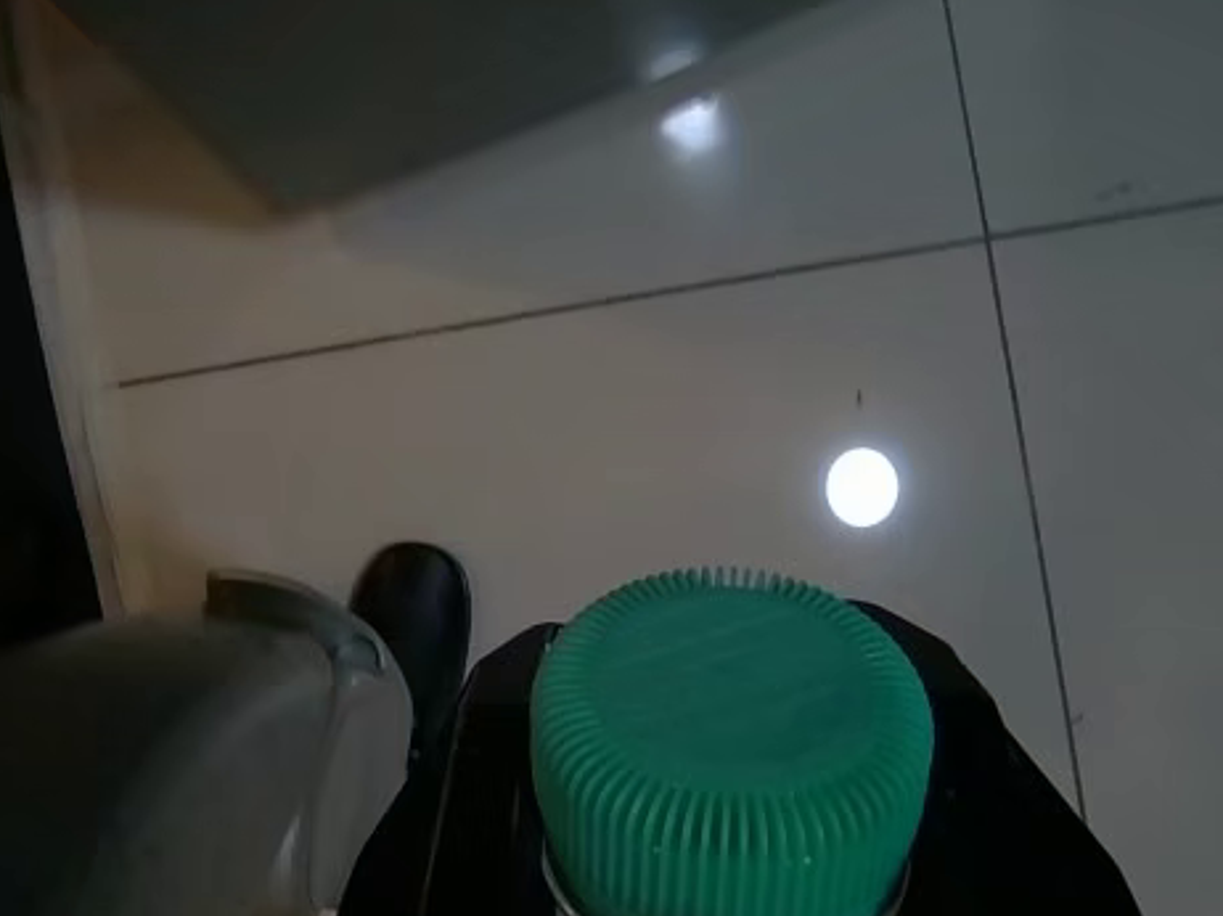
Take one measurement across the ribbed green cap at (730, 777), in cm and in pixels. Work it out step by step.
Real span ≈ 2.5 cm
Edges: (536, 777), (927, 777)
Span in pixels = 927 - 536 = 391 px
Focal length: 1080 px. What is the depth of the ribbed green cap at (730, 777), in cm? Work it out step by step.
Depth = focal length · real span / span in pixels = 1080 · 2.5 / 391 = 6.9 cm
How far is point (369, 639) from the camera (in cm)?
34.9
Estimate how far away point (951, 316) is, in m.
0.66
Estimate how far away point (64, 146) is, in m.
0.62
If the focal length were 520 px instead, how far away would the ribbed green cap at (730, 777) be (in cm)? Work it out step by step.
Depth = focal length · real span / span in pixels = 520 · 2.5 / 391 = 3.3 cm
